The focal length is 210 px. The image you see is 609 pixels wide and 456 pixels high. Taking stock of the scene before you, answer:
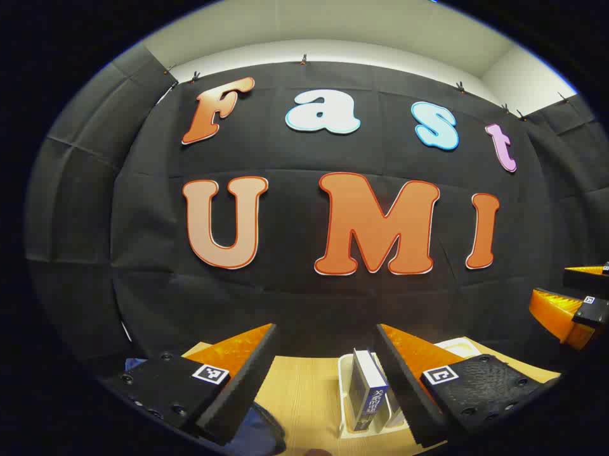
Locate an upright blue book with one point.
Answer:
[369, 389]

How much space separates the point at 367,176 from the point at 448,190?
11.22 inches

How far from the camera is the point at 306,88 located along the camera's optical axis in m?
0.59

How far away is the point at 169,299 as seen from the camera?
1.984ft

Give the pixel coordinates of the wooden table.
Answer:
(307, 392)

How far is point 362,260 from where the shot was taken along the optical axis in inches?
21.67

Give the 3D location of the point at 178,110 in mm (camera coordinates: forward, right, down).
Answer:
(633, -588, -600)

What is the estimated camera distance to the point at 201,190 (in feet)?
1.99

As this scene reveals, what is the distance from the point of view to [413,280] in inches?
21.19

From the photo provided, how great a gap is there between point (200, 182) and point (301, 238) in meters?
0.41

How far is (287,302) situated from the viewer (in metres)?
0.59

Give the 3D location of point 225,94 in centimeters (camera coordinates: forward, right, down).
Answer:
(61.5, -34.4, -62.5)

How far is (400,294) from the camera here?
0.54 m

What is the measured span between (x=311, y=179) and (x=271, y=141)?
199mm

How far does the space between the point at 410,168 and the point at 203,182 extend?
2.181 feet

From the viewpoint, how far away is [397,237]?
53.2 cm
